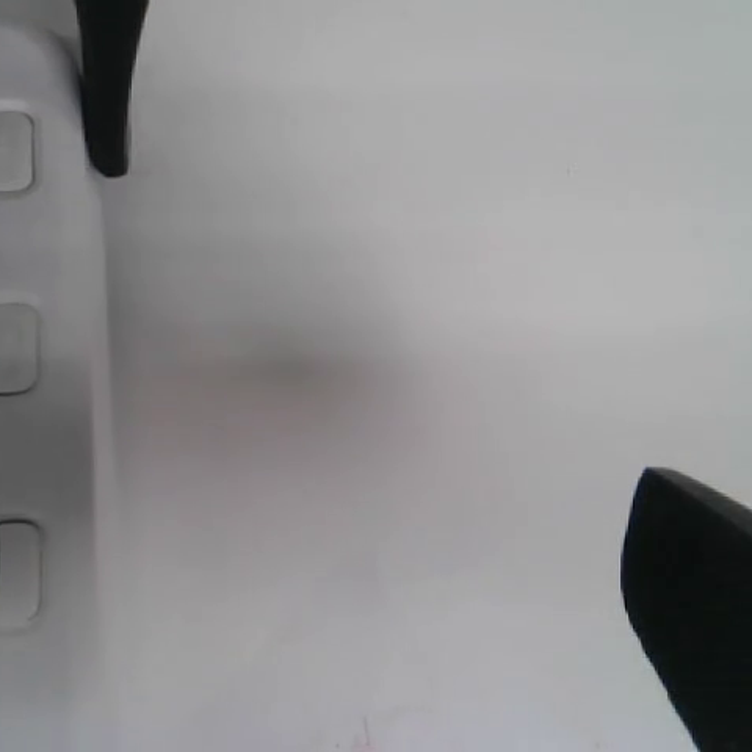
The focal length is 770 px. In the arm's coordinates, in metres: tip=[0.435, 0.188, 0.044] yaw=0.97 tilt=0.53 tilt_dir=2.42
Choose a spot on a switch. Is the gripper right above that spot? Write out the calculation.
Switch: at (11, 325)
Where the gripper would land: (283, 532)
Offset right in the image ≈ -0.057 m
Offset up in the image ≈ 0.041 m
Image right, in the arm's axes = (cos(yaw), sin(yaw)) = (cos(0.97), sin(0.97)) = (0.565, 0.825)
Image up, in the arm's axes = (-sin(yaw), cos(yaw)) = (-0.825, 0.565)
Move = offset right × image right + offset up × image up = -0.057 × (0.565, 0.825) + 0.041 × (-0.825, 0.565) = (-0.066, -0.024) m
New position = tip + move = (0.435, 0.188) + (-0.066, -0.024) = (0.369, 0.164) m
Length of the move = √((-0.066)² + (-0.024)²) = 0.070 m
Lined up (within 0.02 m)? 0.070 ≥ 0.02, so no
